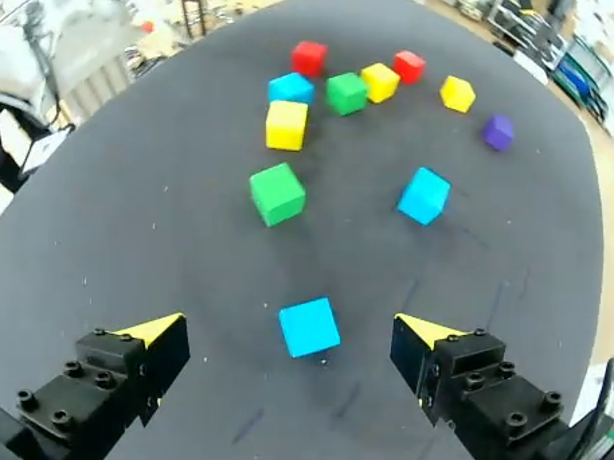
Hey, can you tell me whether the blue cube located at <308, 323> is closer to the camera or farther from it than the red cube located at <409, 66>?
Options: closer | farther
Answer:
closer
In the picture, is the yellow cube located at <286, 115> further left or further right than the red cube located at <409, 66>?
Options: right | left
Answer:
left
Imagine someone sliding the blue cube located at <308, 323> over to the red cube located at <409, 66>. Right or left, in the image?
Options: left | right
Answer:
right
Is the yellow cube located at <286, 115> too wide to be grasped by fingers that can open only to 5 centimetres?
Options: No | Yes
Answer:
No
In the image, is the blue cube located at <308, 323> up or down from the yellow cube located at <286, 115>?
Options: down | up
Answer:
down
